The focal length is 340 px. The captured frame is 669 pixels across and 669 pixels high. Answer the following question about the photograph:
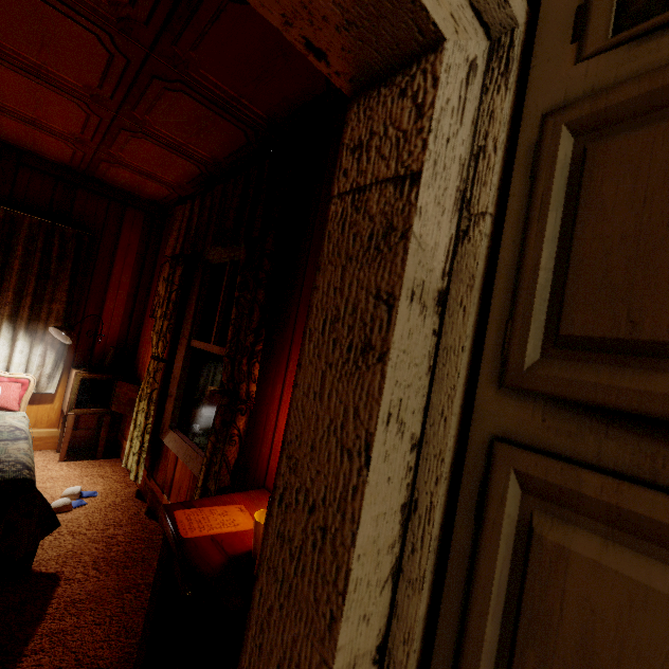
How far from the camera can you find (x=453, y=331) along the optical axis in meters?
0.61

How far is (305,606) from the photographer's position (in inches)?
21.9

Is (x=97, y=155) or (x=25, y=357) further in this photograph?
(x=25, y=357)

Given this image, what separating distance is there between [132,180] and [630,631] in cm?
435

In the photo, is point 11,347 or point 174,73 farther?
point 11,347

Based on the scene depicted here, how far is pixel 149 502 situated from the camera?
2.90 m

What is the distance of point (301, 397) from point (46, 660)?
200 centimetres

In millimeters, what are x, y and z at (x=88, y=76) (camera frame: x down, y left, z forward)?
(-1538, 1468, 2018)

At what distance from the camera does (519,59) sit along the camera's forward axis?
0.64 m

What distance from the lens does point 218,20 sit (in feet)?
4.88

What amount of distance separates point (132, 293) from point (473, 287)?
4310 mm

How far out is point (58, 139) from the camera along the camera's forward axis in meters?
2.88

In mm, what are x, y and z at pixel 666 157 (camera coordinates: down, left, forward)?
(-232, -434, 442)

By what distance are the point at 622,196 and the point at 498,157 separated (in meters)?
0.22

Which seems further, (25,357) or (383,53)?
(25,357)

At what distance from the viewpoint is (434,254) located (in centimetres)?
58

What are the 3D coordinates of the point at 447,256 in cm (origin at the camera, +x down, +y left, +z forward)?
(-14, -20, 61)

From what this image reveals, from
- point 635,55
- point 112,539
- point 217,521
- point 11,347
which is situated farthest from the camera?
point 11,347

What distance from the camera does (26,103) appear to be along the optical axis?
242cm

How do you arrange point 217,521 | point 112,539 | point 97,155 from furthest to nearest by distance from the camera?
1. point 97,155
2. point 112,539
3. point 217,521

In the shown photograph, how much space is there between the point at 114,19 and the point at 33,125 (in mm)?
1813

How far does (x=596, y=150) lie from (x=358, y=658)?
2.84 ft

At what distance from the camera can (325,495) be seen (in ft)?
1.86
